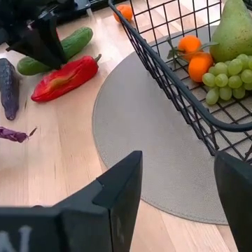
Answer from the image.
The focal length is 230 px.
Find the offset of the green pear at (241,28) from the fingertip point, expressed in the gripper frame.
A: 0.089 metres left, 0.073 metres down and 0.209 metres forward B: 0.089 metres left, 0.073 metres up and 0.209 metres forward C: 0.089 metres right, 0.073 metres down and 0.209 metres forward D: 0.089 metres right, 0.073 metres up and 0.209 metres forward
D: 0.089 metres right, 0.073 metres up and 0.209 metres forward
How would the gripper need to translate, in its own coordinates, for its tips to touch the cucumber at (76,43)?
A: 0.175 metres left, 0.056 metres down and 0.372 metres forward B: 0.175 metres right, 0.056 metres down and 0.372 metres forward C: 0.175 metres left, 0.056 metres up and 0.372 metres forward D: 0.175 metres right, 0.056 metres up and 0.372 metres forward
C: 0.175 metres left, 0.056 metres up and 0.372 metres forward
